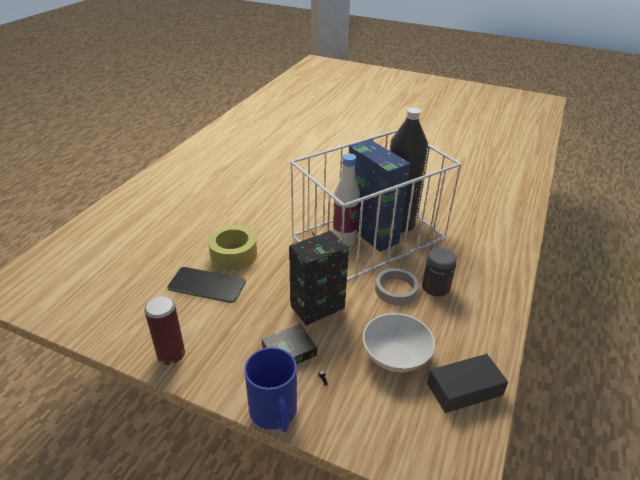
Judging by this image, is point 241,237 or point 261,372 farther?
point 241,237

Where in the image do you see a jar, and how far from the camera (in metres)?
(439, 272), 1.078 metres

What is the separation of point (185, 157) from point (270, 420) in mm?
991

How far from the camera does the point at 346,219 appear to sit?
121.2 cm

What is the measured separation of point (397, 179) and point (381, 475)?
60.9 cm

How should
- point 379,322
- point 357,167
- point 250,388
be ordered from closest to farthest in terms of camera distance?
point 250,388
point 379,322
point 357,167

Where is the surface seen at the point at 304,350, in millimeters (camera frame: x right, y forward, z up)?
(-29, 969, -209)

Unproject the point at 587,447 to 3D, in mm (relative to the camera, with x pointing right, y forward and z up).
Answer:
(786, 1507, -610)

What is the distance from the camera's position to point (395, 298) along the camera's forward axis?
3.584 feet

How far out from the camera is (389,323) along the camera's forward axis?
102.5 cm

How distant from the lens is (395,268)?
3.812ft

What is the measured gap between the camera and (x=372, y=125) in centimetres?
180.2

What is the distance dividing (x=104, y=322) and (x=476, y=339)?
2.481 feet

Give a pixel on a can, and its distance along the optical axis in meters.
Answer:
[165, 330], 0.907 meters

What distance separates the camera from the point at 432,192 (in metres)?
1.463

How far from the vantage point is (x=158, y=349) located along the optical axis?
0.939 m

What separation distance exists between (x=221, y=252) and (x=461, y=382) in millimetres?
581

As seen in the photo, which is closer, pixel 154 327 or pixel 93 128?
pixel 154 327

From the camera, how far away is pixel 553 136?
1.760m
